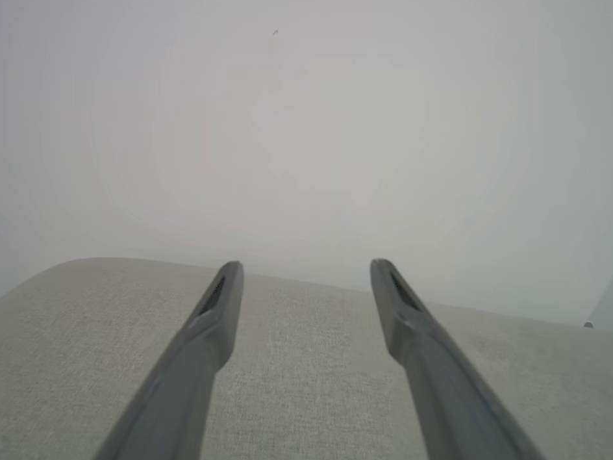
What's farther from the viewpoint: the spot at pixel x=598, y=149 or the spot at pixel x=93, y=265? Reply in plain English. It would be the spot at pixel x=598, y=149.
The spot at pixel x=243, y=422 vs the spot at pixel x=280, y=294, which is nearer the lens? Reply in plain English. That's the spot at pixel x=243, y=422.
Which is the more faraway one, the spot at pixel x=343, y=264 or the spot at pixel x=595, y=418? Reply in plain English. Farther: the spot at pixel x=343, y=264
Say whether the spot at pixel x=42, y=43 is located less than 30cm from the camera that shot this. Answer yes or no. No.
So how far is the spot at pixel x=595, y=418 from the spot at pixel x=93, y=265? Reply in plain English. That's roughly 60.5cm.
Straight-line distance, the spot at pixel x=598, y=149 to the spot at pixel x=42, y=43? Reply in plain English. roughly 95.9cm
